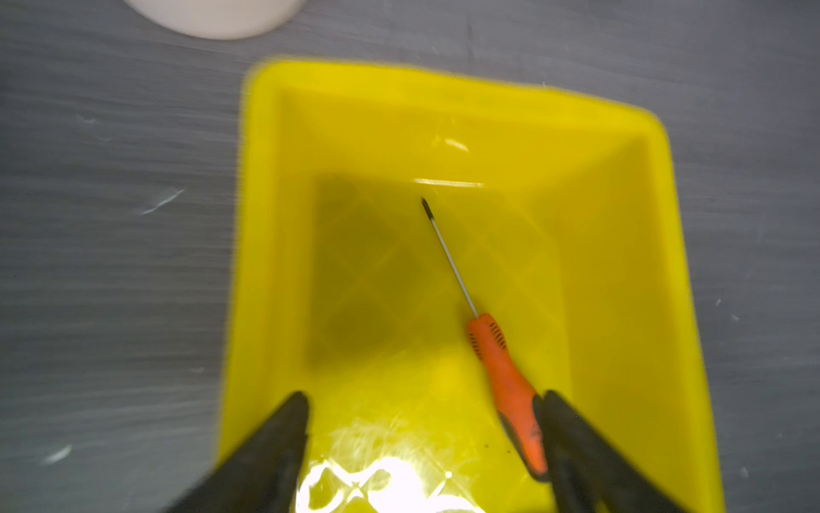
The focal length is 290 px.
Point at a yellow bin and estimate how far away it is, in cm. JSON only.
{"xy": [539, 169], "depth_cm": 16.9}
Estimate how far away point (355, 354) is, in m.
0.156
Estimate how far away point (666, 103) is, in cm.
25.1
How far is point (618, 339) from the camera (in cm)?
15.1
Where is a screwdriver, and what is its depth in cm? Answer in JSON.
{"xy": [513, 392], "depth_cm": 15.1}
